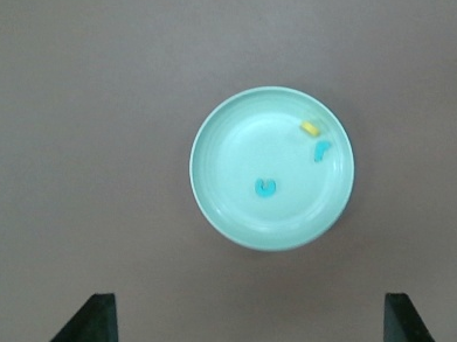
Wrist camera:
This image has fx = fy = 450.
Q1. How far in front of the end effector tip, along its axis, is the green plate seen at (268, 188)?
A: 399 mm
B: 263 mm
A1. A

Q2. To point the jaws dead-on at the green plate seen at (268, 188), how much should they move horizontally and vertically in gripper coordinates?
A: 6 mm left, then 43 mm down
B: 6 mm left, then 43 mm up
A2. A

